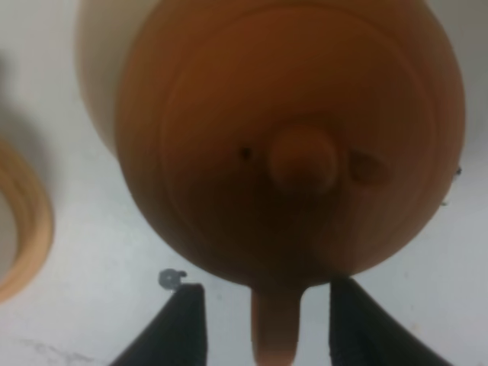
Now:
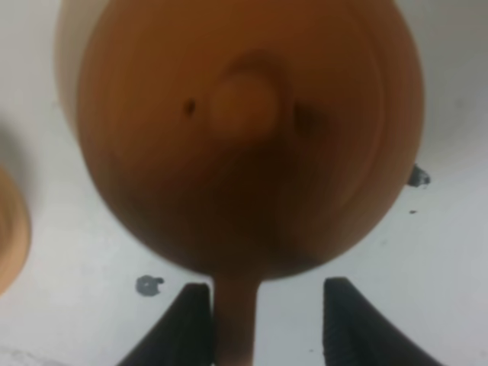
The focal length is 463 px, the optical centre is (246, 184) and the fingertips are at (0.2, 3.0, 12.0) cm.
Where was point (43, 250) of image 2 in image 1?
[66, 244]
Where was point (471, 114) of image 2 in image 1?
out of view
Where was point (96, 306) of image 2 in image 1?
[118, 301]
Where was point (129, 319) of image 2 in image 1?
[151, 314]
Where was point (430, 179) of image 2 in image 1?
[461, 171]
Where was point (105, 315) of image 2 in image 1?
[127, 309]
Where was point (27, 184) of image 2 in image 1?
[49, 178]
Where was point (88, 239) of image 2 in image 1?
[110, 233]
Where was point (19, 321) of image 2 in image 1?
[42, 314]
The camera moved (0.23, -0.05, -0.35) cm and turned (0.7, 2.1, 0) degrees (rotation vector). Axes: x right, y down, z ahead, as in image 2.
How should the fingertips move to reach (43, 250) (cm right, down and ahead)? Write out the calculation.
Same point in image 1: (66, 244)
Lens distortion: small
Corrected for the turn = (66, 244) rotated by (-0.7, -2.1, 0) degrees = (46, 251)
Shift in x = 46 - 43 = 3 px, too small to triangulate
Depth by eye: about 17.6 cm
Right of the camera = (x - centre x) * depth / focal length = (43 - 246) * 17.6 / 463 = -7.7 cm
Down from the camera = (y - centre y) * depth / focal length = (250 - 184) * 17.6 / 463 = 2.5 cm
From the fingertips = (right, down, depth) - fingertips = (-7.7, 2.5, 17.6) - (0.2, 3.0, 12.0) = (-7.9, -0.5, 5.6) cm
Between the fingers? no
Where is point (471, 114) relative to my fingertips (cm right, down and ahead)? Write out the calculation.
Same point in image 1: out of view, so can't triangulate
Depth by eye: about 16.7 cm
Right of the camera = (x - centre x) * depth / focal length = (471 - 246) * 16.7 / 463 = 8.1 cm
Down from the camera = (y - centre y) * depth / focal length = (114 - 184) * 16.7 / 463 = -2.5 cm
From the fingertips = (right, down, depth) - fingertips = (8.1, -2.5, 16.7) - (0.2, 3.0, 12.0) = (7.9, -5.5, 4.7) cm
Between the fingers? no
